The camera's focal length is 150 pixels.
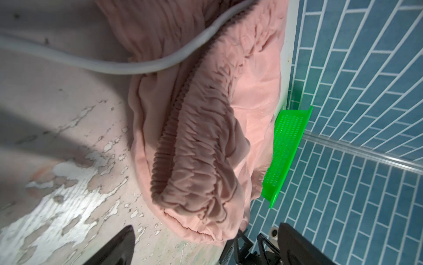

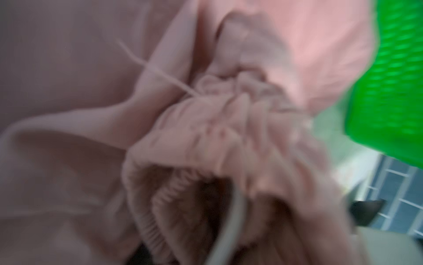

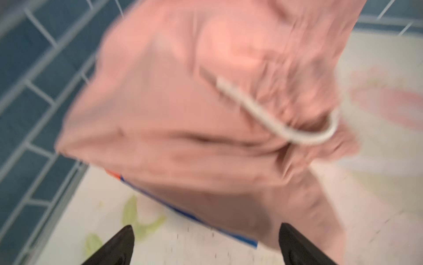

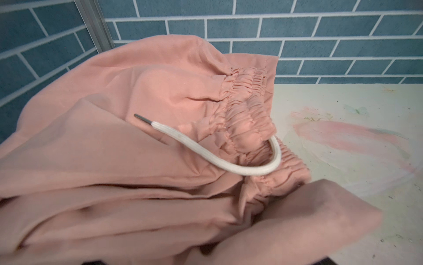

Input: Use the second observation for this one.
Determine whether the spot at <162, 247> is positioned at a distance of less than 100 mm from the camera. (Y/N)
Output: Y
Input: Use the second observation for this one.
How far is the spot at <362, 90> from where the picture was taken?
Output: I'd say 179 mm.
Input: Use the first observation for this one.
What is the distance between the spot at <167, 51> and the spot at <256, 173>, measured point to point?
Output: roughly 401 mm
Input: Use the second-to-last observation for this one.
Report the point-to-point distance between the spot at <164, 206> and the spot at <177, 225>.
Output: Just about 27 mm.
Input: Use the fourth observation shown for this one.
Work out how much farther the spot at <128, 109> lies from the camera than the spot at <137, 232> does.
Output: By about 72 mm.
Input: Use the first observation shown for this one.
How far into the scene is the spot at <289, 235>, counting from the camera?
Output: About 79 mm.
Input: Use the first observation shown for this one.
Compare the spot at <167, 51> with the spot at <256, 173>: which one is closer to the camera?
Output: The closer one is the spot at <167, 51>.
